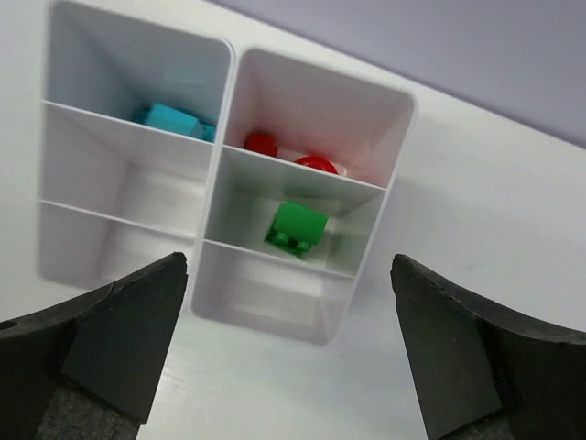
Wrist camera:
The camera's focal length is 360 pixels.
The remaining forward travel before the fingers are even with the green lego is 6.6 cm.
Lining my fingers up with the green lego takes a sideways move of 0.3 cm right.
